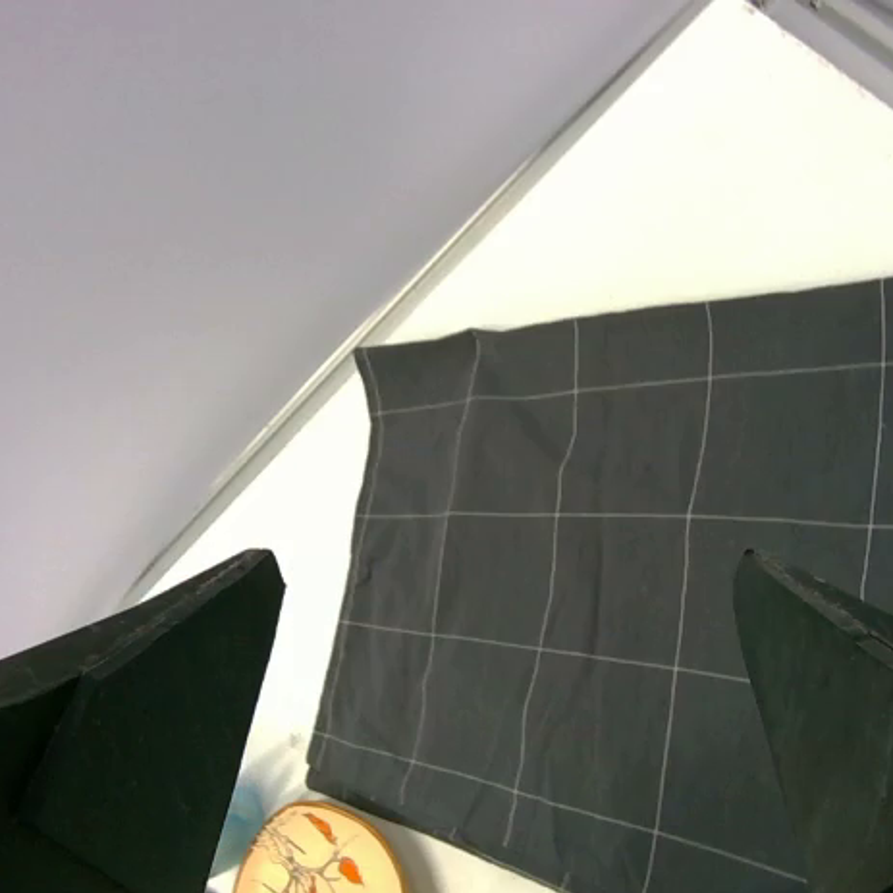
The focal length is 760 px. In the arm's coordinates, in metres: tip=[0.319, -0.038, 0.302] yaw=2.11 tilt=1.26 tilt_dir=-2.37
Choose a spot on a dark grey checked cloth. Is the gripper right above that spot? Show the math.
Dark grey checked cloth: at (537, 703)
Spot straight below the gripper: (874, 656)
Offset right in the picture ≈ -0.202 m
Offset up in the picture ≈ -0.018 m
Picture right, in the arm's axes = (cos(yaw), sin(yaw)) = (cos(2.11), sin(2.11)) = (-0.513, 0.858)
Picture up, in the arm's axes = (-sin(yaw), cos(yaw)) = (-0.858, -0.513)
Move = offset right × picture right + offset up × picture up = -0.202 × (-0.513, 0.858) + (-0.018) × (-0.858, -0.513) = (0.119, -0.164) m
New position = tip + move = (0.319, -0.038) + (0.119, -0.164) = (0.438, -0.202) m
Length of the move = √(0.119² + (-0.164)²) = 0.203 m
Lined up (within 0.02 m)? 0.203 ≥ 0.02, so no
